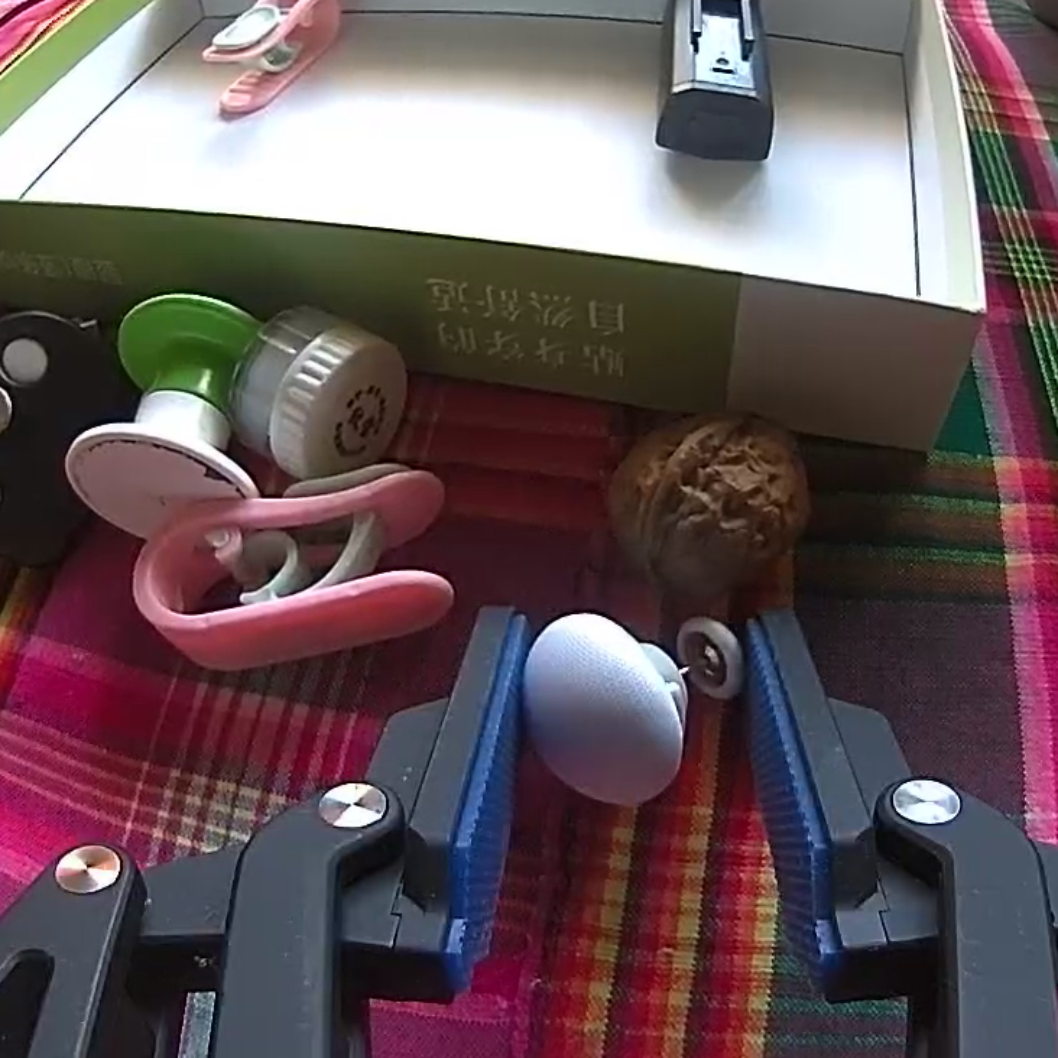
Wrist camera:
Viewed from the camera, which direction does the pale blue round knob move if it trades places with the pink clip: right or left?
left
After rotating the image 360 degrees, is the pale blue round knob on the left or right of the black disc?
right
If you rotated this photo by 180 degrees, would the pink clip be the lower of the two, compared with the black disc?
yes
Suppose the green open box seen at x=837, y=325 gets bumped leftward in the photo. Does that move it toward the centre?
yes
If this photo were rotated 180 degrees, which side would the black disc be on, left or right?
right
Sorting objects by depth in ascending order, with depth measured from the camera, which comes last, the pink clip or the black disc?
the pink clip
